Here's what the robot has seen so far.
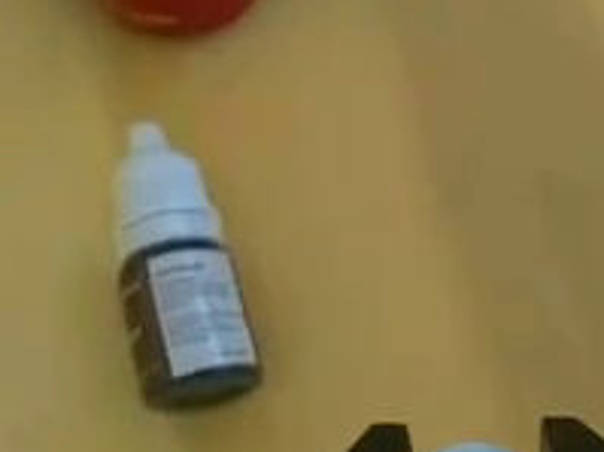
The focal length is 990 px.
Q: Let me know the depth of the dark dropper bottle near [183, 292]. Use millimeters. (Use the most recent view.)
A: 151 mm.
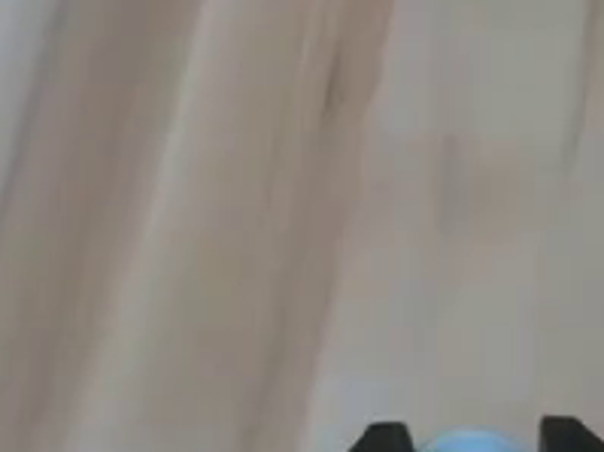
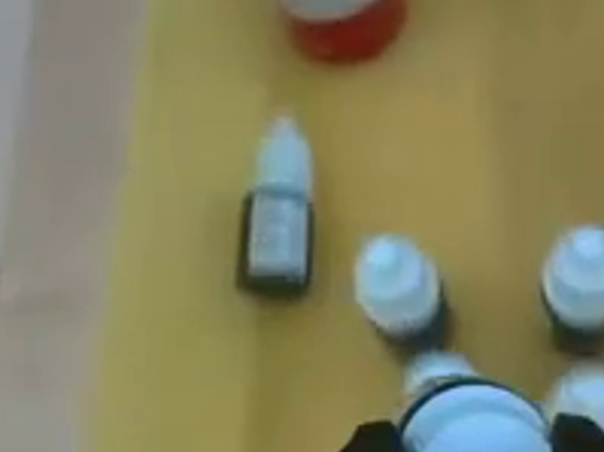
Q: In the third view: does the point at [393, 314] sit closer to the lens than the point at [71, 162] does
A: Yep.
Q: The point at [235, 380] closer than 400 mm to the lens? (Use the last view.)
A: Yep.
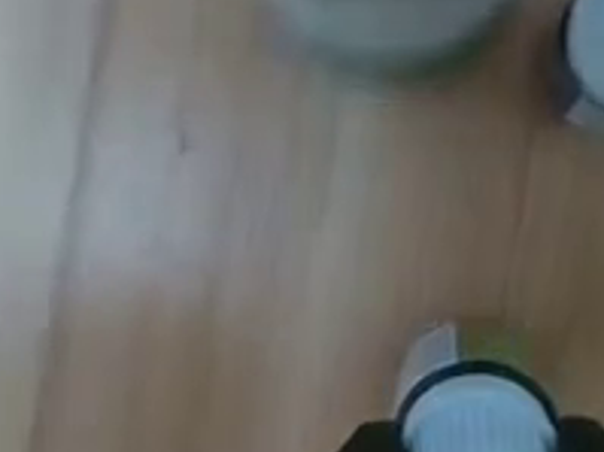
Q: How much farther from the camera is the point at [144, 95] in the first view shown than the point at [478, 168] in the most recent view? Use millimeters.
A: 58 mm.
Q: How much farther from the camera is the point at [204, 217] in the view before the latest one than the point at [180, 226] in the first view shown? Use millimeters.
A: 118 mm.
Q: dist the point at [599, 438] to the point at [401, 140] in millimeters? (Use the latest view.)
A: 48 mm.
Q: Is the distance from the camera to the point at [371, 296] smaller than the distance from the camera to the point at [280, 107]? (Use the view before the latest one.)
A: Yep.
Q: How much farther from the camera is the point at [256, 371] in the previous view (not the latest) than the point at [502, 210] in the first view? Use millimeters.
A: 81 mm.
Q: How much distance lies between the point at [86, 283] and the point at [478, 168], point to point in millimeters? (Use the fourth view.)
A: 53 mm.
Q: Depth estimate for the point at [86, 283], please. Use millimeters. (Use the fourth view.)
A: 132 mm.
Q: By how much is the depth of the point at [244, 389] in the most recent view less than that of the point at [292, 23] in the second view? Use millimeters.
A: 105 mm.
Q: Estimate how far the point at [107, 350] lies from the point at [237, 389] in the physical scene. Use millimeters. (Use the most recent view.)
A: 18 mm.
